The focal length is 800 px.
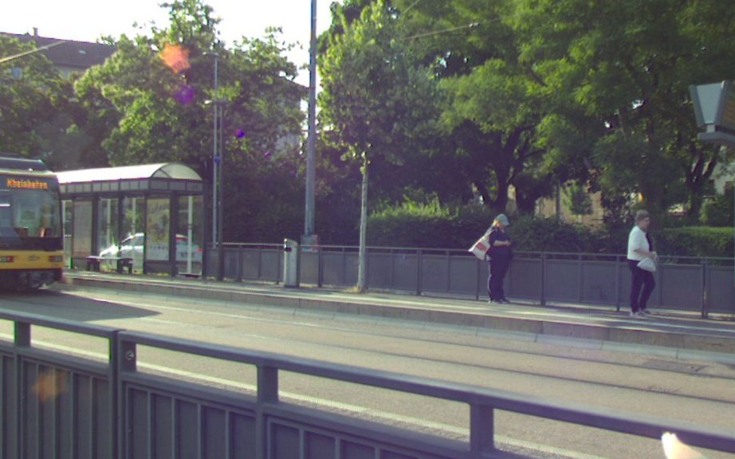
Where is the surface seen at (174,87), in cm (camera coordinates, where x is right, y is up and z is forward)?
(-851, 610, 3473)

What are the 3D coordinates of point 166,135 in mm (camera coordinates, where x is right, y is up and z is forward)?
(-9434, 4287, 36789)

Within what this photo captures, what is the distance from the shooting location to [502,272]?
1480 centimetres

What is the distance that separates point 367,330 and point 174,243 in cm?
1061

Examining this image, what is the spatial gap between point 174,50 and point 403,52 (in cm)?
2091

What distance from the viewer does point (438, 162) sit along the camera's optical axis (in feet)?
117

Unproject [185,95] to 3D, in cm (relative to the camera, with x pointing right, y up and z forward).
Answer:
(-833, 595, 3589)

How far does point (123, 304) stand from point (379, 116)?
264 inches

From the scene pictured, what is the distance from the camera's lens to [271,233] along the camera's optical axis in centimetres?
3205

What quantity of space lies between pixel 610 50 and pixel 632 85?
1.03 meters

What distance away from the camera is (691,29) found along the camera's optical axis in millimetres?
20982

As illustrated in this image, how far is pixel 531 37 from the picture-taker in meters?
20.5

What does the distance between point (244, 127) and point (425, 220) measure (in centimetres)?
989

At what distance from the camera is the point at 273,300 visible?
15.3 meters

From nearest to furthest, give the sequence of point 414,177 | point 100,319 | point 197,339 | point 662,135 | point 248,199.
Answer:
point 197,339 → point 100,319 → point 662,135 → point 248,199 → point 414,177

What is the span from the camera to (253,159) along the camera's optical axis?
33.8 m

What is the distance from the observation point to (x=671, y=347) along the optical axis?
10367 mm

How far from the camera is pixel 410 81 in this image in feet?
51.4

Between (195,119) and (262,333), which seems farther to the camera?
(195,119)

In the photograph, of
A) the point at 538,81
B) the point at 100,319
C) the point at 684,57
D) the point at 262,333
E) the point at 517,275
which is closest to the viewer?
the point at 262,333

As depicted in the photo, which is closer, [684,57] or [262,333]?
[262,333]

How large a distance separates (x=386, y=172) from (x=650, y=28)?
19847 millimetres

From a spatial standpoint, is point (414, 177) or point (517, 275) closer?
point (517, 275)
